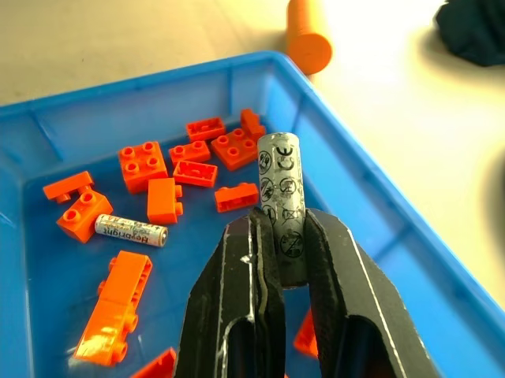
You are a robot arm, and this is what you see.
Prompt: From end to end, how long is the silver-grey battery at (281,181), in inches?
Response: ~1.9 inches

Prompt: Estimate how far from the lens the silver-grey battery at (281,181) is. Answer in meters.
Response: ~0.095 meters

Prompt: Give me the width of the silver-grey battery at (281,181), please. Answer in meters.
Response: ~0.013 meters

